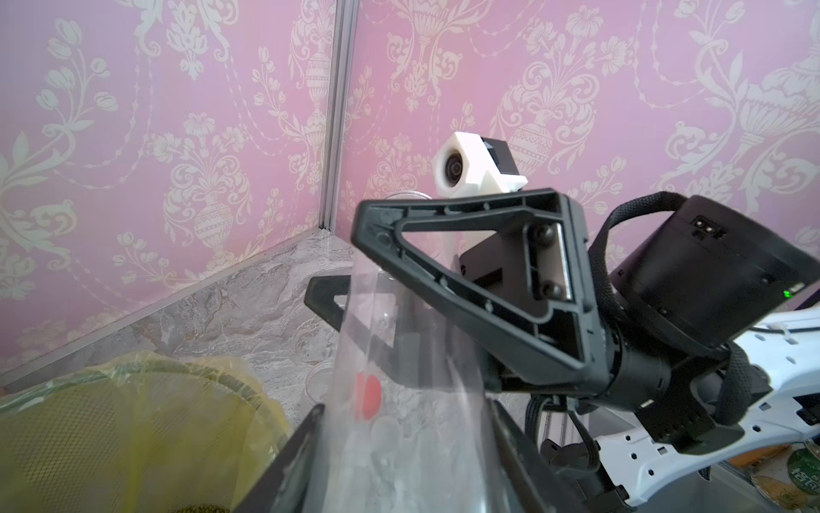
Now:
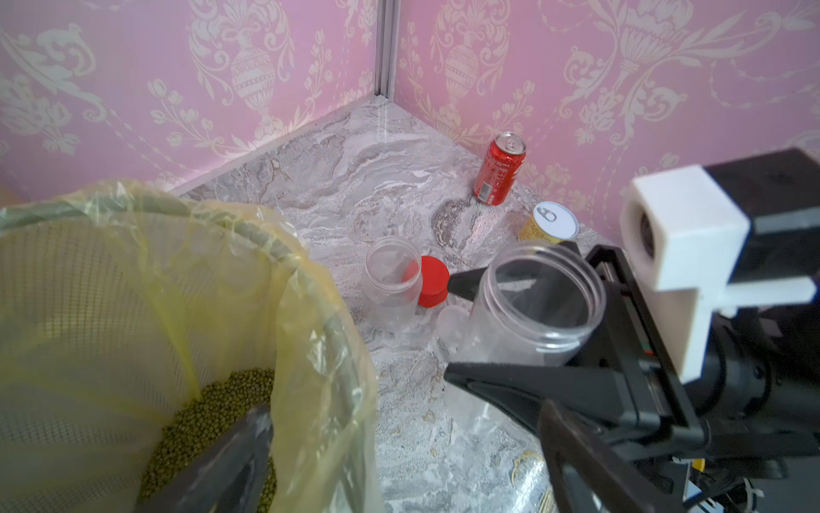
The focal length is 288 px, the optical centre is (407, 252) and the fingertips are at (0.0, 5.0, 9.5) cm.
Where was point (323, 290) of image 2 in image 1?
[276, 418]
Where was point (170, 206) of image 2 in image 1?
[173, 367]
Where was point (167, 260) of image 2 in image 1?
[157, 407]
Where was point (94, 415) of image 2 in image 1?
out of view
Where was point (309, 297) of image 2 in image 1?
[268, 424]
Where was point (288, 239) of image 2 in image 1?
[254, 384]
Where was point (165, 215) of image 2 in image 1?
[167, 373]
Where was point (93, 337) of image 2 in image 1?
[58, 482]
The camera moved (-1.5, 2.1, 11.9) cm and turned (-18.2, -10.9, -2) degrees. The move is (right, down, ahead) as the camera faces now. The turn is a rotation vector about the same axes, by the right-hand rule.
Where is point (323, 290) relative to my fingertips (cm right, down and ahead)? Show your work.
Match in image 1: (276, 418)
Lens distortion: small
Corrected for the turn = (276, 418) rotated by (18.2, 10.9, 2) degrees = (345, 303)
Shift in x = 345 − 323 = 22 px
Pixels from centre = 345 − 407 = -62 px
Depth = (focal length × move right − pixels from centre × move ahead) / shift = (288 × (-1.5) − (-62) × 11.9) / 22 = (-432 − (-737.8)) / 22 = 305.8 / 22 = 13.9 cm
Right of the camera = (x − centre x) × depth / focal length = (323 − 407) × 13.9 / 288 = -4.1 cm
Down from the camera = (y − centre y) × depth / focal length = (290 − 252) × 13.9 / 288 = 1.8 cm
Offset = (right, down, depth) − fingertips = (-4.1, 1.8, 13.9) − (0.0, 5.0, 9.5) = (-4.1, -3.2, 4.4) cm
Would closing now pinch that exact spot? no
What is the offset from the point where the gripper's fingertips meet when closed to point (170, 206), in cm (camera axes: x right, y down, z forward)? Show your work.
Match in image 1: (173, 367)
Lens distortion: small
Corrected for the turn = (173, 367) rotated by (18.2, 10.9, 2) degrees = (262, 257)
Shift in x = 262 − 170 = 92 px
Pixels from centre = 262 − 407 = -145 px
Depth = (focal length × move right − pixels from centre × move ahead) / shift = (288 × (-1.5) − (-145) × 11.9) / 92 = (-432 − (-1725.5)) / 92 = 1293.5 / 92 = 14.1 cm
Right of the camera ≈ -11.6 cm
Down from the camera ≈ -2.1 cm
Offset = (right, down, depth) − fingertips = (-11.6, -2.1, 14.1) − (0.0, 5.0, 9.5) = (-11.6, -7.1, 4.6) cm
Would closing now pinch that exact spot? no
